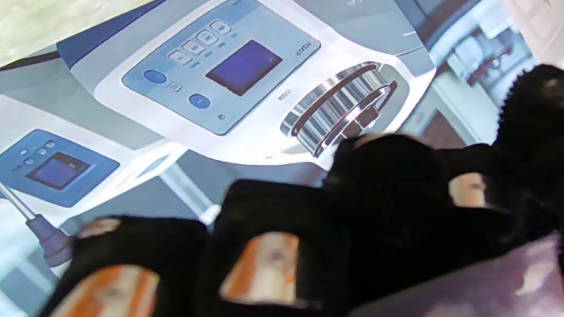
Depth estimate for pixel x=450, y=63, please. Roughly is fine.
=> Depth: 44 inches.
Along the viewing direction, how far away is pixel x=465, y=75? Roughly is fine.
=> Roughly 45 inches from the viewpoint.
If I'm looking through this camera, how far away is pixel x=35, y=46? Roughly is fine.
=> Roughly 18 inches.
